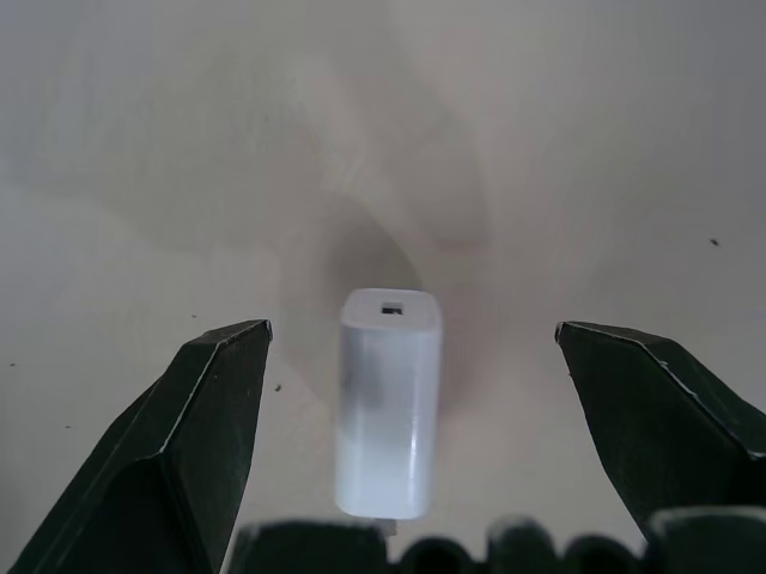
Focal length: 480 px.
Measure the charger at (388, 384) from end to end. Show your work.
Physical size ~ 5.7 cm
Edges: (383, 519), (393, 289)
Size in pixels = sqrt((393 - 383)**2 + (519 - 289)**2) = 230 px
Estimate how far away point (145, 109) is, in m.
0.131
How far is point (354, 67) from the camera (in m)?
0.127
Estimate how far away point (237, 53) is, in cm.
12.7
